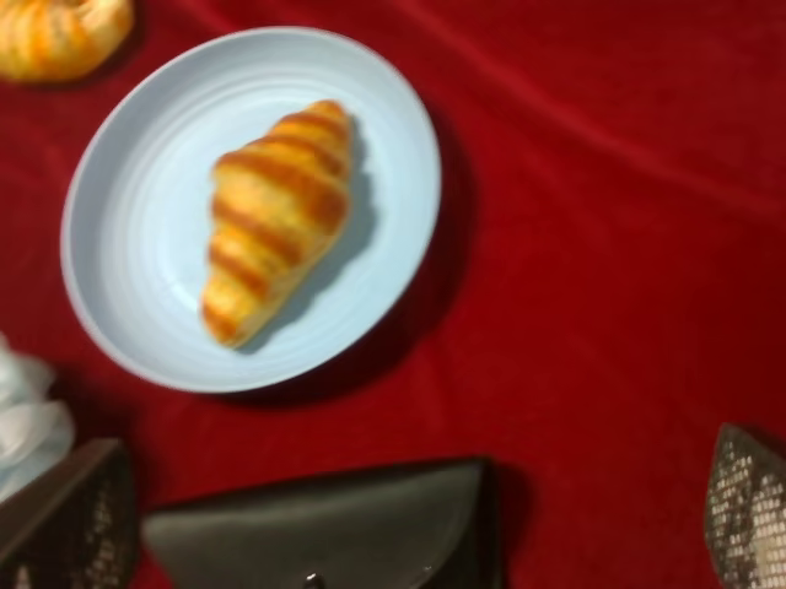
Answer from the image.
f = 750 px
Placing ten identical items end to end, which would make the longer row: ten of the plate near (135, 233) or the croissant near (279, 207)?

the plate

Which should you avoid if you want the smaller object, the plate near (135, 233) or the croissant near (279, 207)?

the plate

